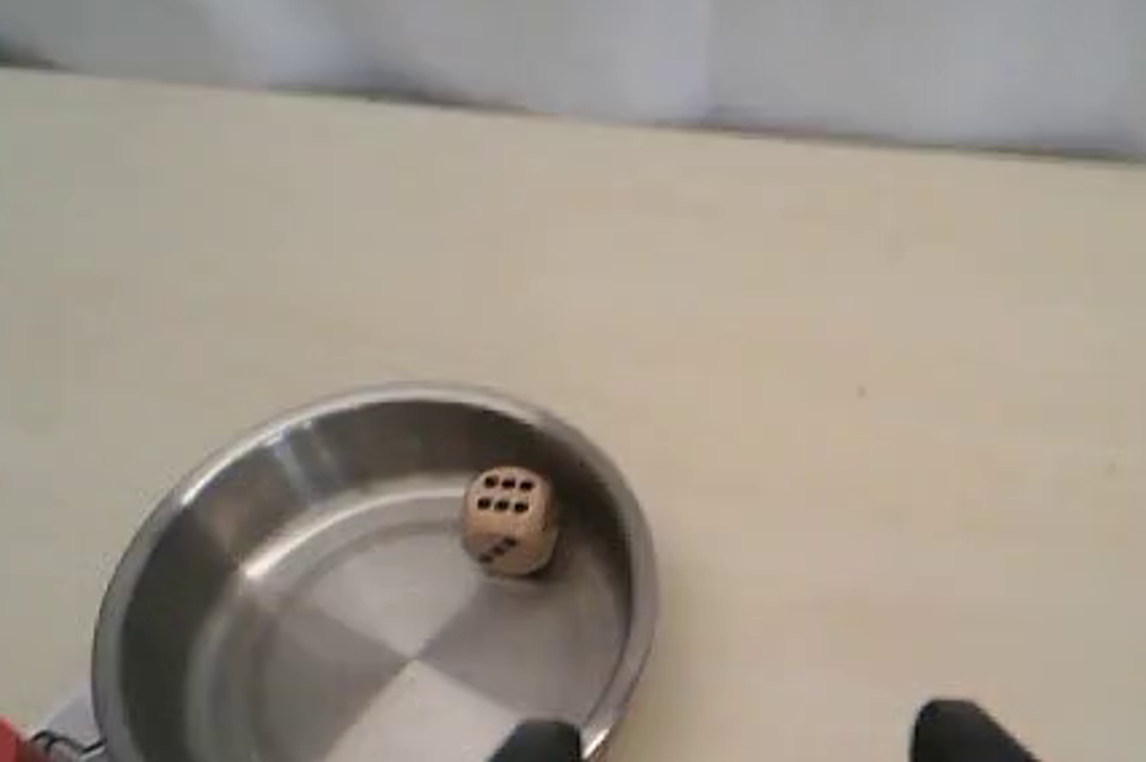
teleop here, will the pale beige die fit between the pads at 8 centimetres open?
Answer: Yes.
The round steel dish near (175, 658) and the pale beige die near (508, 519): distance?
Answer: The distance is about 11.8 centimetres.
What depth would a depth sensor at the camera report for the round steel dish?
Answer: Looks like 44.0 centimetres.
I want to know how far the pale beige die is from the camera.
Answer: Around 45.0 centimetres.
